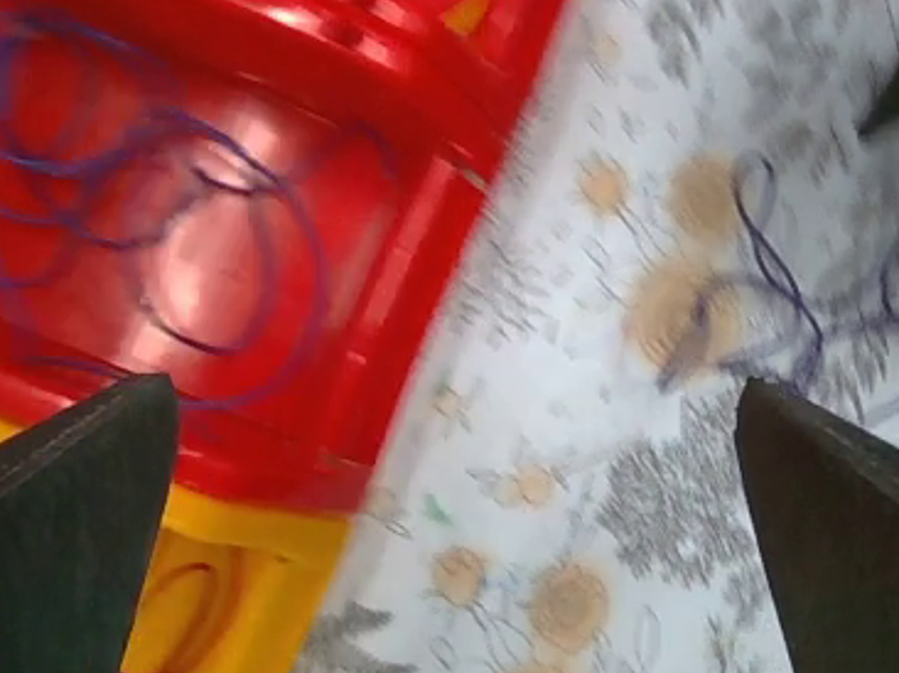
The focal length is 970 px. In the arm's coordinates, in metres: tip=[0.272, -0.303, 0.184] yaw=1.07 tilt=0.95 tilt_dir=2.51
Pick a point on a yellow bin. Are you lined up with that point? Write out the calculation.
Yellow bin: at (241, 573)
Where the gripper would land if lowered straight down: (381, 375)
Error right in the picture ≈ -0.039 m
Error up in the picture ≈ -0.056 m
Picture right, in the arm's axes = (cos(yaw), sin(yaw)) = (cos(1.07), sin(1.07)) = (0.480, 0.877)
Picture up, in the arm's axes = (-sin(yaw), cos(yaw)) = (-0.877, 0.480)
Move = error right × picture right + error up × picture up = -0.039 × (0.480, 0.877) + (-0.056) × (-0.877, 0.480) = (0.030, -0.061) m
Target = tip + move = (0.272, -0.303) + (0.030, -0.061) = (0.302, -0.364) m
Length of the move = √(0.030² + (-0.061)²) = 0.068 m
Lined up (within 0.02 m)? 0.068 ≥ 0.02, so no
